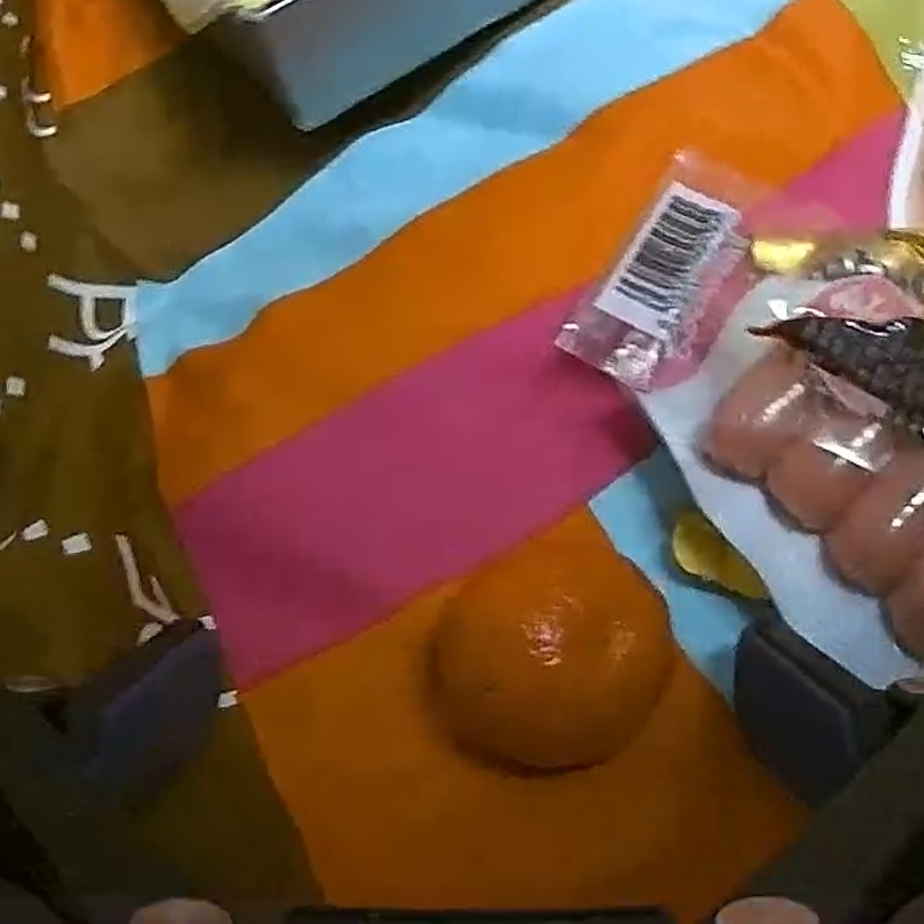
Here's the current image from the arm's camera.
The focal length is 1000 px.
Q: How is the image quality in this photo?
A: The picture is a bit soft and grainy, with dark lower corners and shiny glare on the plastic.
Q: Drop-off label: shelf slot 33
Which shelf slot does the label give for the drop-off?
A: Slot 33
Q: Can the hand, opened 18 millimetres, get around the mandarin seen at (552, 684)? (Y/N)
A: N.
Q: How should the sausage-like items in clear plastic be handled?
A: Hold the pack gently so the plastic doesn't tear and the contents aren't squashed.
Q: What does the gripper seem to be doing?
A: Reaching to pick up a fruit
